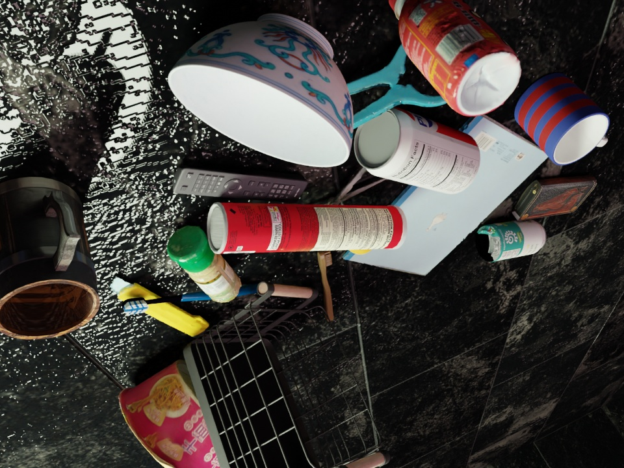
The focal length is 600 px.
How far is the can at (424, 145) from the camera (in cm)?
62.3
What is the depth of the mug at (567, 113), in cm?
69.6
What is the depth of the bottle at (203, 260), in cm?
63.7
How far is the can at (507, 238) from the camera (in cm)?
88.6
